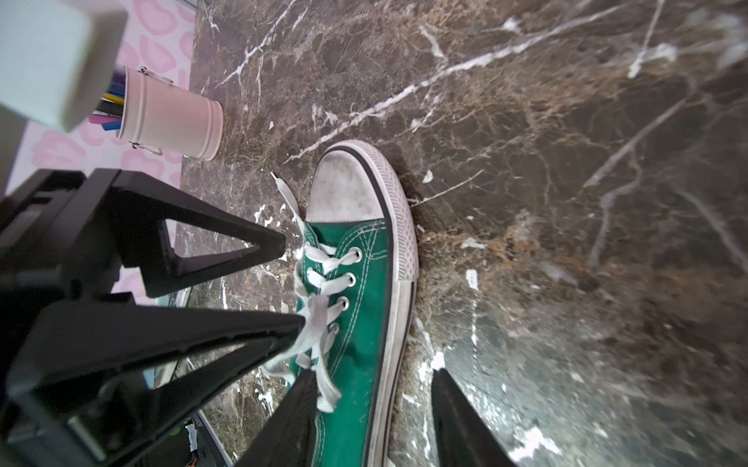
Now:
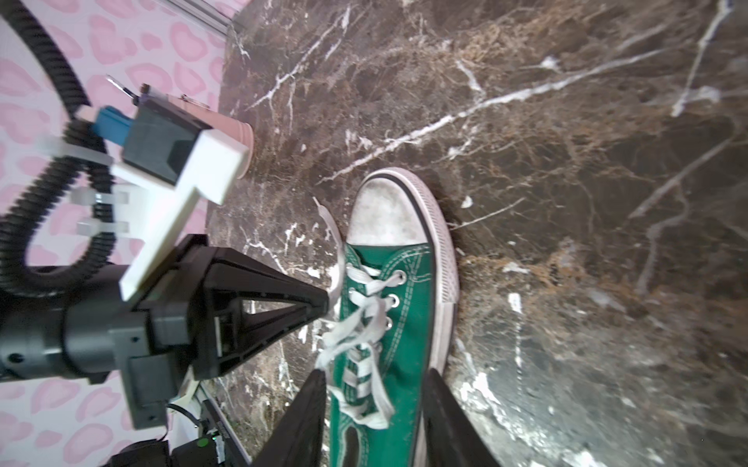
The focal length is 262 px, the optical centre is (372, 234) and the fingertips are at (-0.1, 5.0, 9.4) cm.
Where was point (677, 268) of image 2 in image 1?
[628, 238]
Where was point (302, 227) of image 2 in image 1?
[270, 208]
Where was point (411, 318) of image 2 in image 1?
[367, 297]
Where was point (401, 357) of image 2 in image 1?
[357, 337]
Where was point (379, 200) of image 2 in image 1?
[335, 173]
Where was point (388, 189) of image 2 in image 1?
[345, 162]
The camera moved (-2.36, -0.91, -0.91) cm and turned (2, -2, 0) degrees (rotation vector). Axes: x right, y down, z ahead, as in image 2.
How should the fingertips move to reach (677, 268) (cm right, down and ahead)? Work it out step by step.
In image 1: (628, 238)
Lens distortion: small
With the camera's turn undone = (628, 238) rotated by (-2, 2, 0) degrees = (647, 247)
Shift in x = 647 − 677 = -30 px
Pixels from centre = 647 − 372 = 275 px
Depth = (focal length × move right − pixels from centre × move ahead) / shift = (262 × (-2.36) − 275 × (-0.91)) / (-30) = (-618.32 − (-250.25)) / (-30) = -368.07 / (-30) = 12.3 cm
Right of the camera = (x − centre x) × depth / focal length = (677 − 372) × 12.3 / 262 = 14.3 cm
Down from the camera = (y − centre y) × depth / focal length = (268 − 234) × 12.3 / 262 = 1.6 cm
Offset = (right, down, depth) − fingertips = (14.3, 1.6, 12.3) − (-0.1, 5.0, 9.4) = (14.4, -3.4, 2.9) cm
Between the fingers? no
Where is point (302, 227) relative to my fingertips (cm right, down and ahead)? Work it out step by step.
In image 1: (270, 208)
Lens distortion: small
With the camera's turn undone = (270, 208) rotated by (-2, 2, 0) degrees = (281, 217)
Shift in x = 281 − 302 = -21 px
Pixels from centre = 281 − 372 = -91 px
Depth = (focal length × move right − pixels from centre × move ahead) / shift = (262 × (-2.36) − (-91) × (-0.91)) / (-21) = (-618.32 − 82.81) / (-21) = -701.13 / (-21) = 33.4 cm
Right of the camera = (x − centre x) × depth / focal length = (302 − 372) × 33.4 / 262 = -8.9 cm
Down from the camera = (y − centre y) × depth / focal length = (227 − 234) × 33.4 / 262 = -0.9 cm
Offset = (right, down, depth) − fingertips = (-8.9, -0.9, 33.4) − (-0.1, 5.0, 9.4) = (-8.8, -5.9, 24.0) cm
Between the fingers? no
